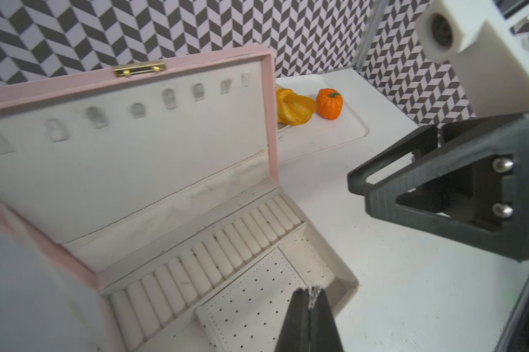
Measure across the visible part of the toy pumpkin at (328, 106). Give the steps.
Real size ≈ 7.4 cm
Edge pixels: (325, 118), (333, 89)
Size in pixels = √((333 - 325)² + (118 - 89)²) = 30 px
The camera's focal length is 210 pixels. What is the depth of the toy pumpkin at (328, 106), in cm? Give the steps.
Distance from the camera = focal length · real size / size in pixels = 210 · 7.4 / 30 = 51.8 cm
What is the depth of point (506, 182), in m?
0.100
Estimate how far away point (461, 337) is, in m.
0.329
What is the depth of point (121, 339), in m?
0.228
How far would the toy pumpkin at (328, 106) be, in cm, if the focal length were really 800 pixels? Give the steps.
Distance from the camera = focal length · real size / size in pixels = 800 · 7.4 / 30 = 197.3 cm
